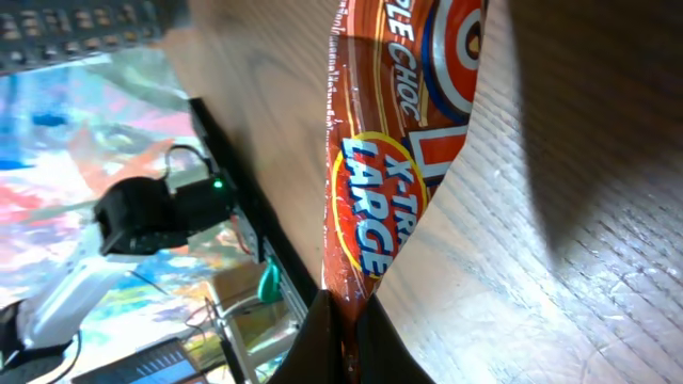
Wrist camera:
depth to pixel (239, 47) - 326 mm
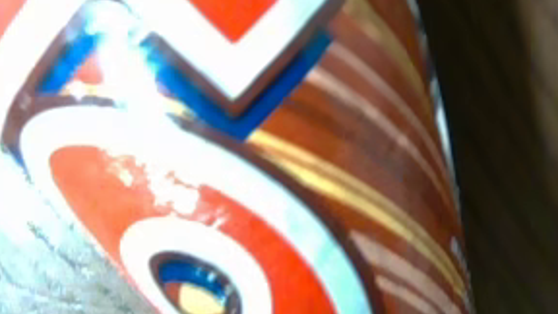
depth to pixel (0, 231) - 91 mm
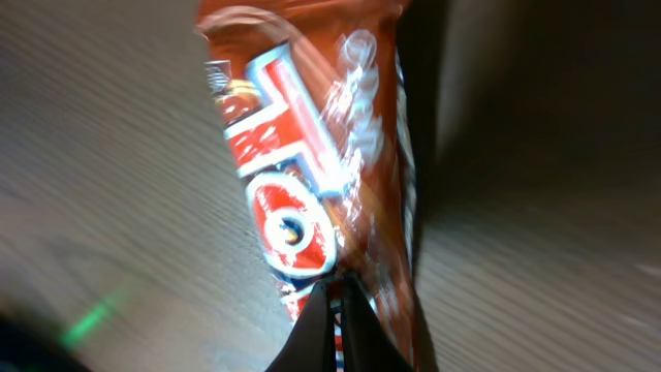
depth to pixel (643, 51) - 64 mm
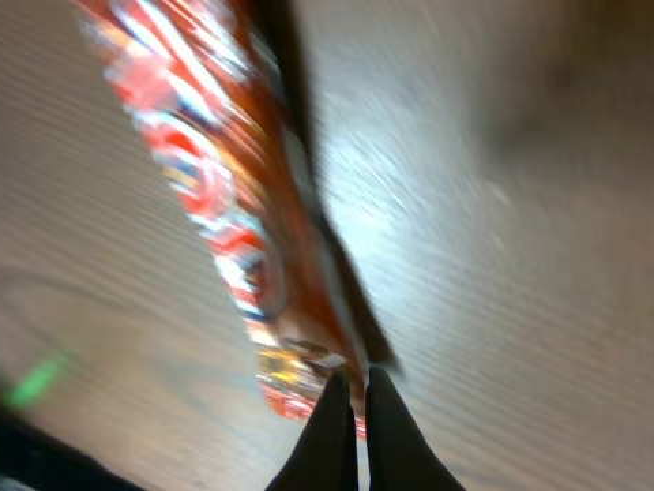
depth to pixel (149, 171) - 168 mm
